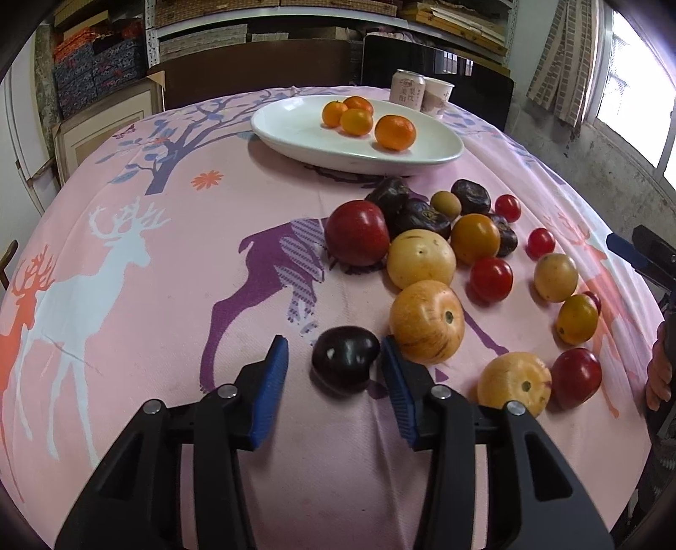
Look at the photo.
### In this gripper camera view, is the dark purple plum narrow enough to fit between fingers that open to 57mm? (yes/no)
Yes

### In camera terms, the target is the yellow fruit at pixel [427, 322]: what left/right, up/down and forward/back move should the dark purple plum at pixel [344, 360] make to get there?
Right: 36mm, up: 16mm, forward: 1mm

